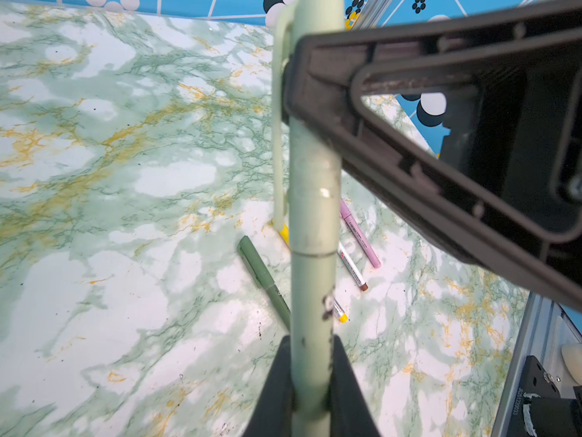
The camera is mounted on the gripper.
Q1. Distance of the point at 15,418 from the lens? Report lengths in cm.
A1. Its depth is about 19.8 centimeters.

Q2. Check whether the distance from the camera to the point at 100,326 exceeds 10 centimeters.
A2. yes

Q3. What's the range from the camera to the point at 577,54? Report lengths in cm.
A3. 5.3 centimeters, roughly.

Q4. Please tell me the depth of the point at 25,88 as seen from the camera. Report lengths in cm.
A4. Estimated at 27.2 centimeters.

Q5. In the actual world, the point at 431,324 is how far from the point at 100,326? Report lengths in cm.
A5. I get 39.1 centimeters.

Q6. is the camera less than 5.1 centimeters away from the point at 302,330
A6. no

